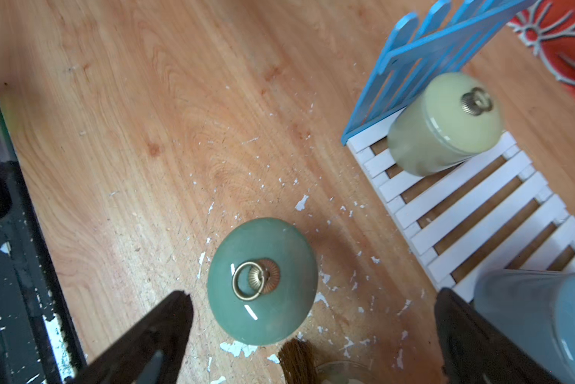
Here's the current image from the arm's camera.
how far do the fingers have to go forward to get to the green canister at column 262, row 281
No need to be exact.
0.06 metres.
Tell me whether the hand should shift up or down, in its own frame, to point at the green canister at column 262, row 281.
Down.
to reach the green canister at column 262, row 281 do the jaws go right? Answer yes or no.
No.
